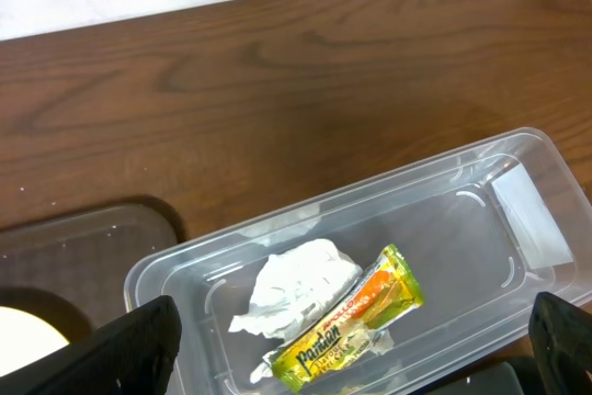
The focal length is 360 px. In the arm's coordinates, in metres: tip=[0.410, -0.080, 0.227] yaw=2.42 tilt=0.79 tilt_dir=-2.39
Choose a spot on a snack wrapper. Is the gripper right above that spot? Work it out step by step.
Snack wrapper: pixel (386, 295)
Where the gripper would land: (323, 327)
Gap right in the image ≈ 0.049 m
Gap up in the image ≈ 0.025 m
Image right, in the arm's axes = (cos(yaw), sin(yaw)) = (cos(2.42), sin(2.42)) = (-0.751, 0.661)
Image up, in the arm's axes = (-sin(yaw), cos(yaw)) = (-0.661, -0.751)
Move = gap right × image right + gap up × image up = 0.049 × (-0.751, 0.661) + 0.025 × (-0.661, -0.751) = (-0.053, 0.014) m
New position = tip + move = (0.410, -0.080) + (-0.053, 0.014) = (0.357, -0.066) m
Length of the move = √((-0.053)² + 0.014²) = 0.055 m
Lined up (within 0.02 m)? 0.055 ≥ 0.02, so no
